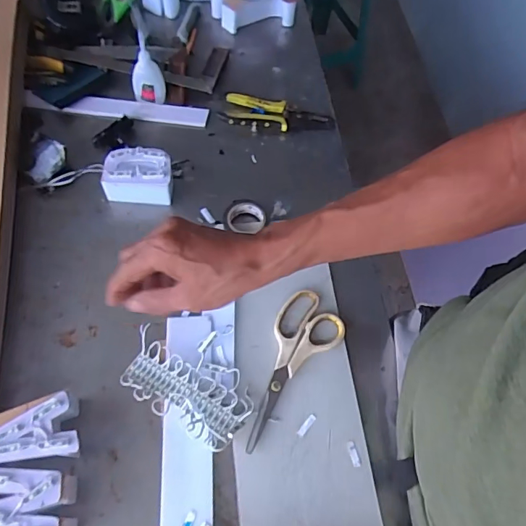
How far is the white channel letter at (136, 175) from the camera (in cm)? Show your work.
Edge pixels: (100, 178), (172, 177)
True size ≈ 9.3 cm
Apparent size = √((172 − 100)² + (178 − 177)²) = 72 px
Focal length ≈ 460 px
Depth = focal length × true size ÷ apparent size = 460 × 9.3 ÷ 72 = 59.4 cm
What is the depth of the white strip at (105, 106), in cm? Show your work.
Edge pixels: (24, 98), (207, 119)
True size ≈ 27.0 cm
Apparent size = √((207 − 24)² + (119 − 98)²) = 184 px
Depth = focal length × true size ÷ apparent size = 460 × 27.0 ÷ 184 = 67.5 cm
